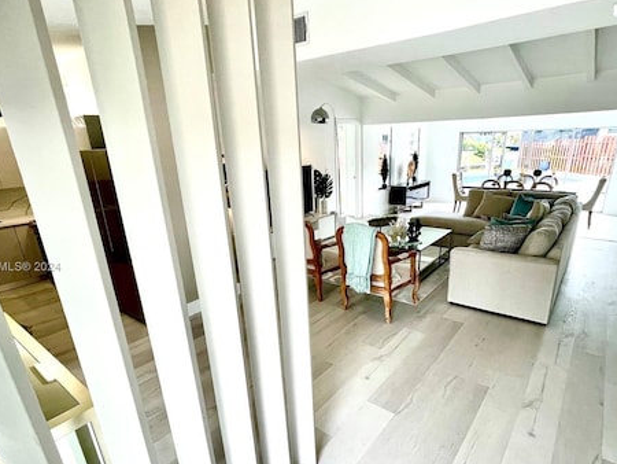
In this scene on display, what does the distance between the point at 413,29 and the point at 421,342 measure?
221cm

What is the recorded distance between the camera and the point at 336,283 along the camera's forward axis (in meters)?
3.66

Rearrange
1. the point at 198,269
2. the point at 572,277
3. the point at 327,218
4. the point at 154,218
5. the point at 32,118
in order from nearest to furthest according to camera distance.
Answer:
1. the point at 32,118
2. the point at 154,218
3. the point at 198,269
4. the point at 572,277
5. the point at 327,218

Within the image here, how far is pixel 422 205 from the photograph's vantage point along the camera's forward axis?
9649 mm

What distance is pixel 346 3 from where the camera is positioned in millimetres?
2554

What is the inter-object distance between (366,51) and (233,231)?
198 centimetres

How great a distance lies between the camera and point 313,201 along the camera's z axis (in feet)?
18.6

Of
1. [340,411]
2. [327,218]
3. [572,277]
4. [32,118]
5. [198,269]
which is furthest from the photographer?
[327,218]

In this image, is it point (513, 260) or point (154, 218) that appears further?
point (513, 260)

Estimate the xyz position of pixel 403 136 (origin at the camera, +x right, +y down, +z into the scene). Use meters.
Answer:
(2.68, -2.57, 9.77)

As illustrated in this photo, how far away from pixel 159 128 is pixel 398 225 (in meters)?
2.67

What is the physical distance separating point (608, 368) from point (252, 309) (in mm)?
2592

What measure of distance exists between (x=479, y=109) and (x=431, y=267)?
3.22 metres

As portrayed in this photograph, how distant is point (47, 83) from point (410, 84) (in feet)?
19.2

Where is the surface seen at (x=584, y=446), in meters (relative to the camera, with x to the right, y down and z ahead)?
(1.46, 1.14, 1.63)

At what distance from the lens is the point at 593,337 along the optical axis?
2.61 meters

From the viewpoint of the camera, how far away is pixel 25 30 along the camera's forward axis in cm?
68

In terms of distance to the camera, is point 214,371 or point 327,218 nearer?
point 214,371

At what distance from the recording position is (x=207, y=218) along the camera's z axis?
1.03 metres

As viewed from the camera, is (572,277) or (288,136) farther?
(572,277)

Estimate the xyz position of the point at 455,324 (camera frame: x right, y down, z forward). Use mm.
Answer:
(1314, 835, 2910)

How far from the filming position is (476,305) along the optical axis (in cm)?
312

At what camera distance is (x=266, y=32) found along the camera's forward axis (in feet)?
3.72
